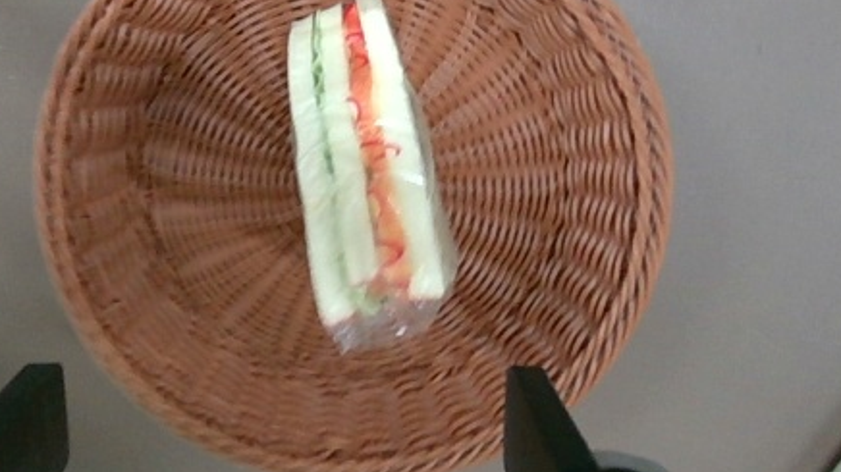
Query: What's the sideways correction so the jaws line up with the round reddish-brown basket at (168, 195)?
Result: Left 8.0 cm
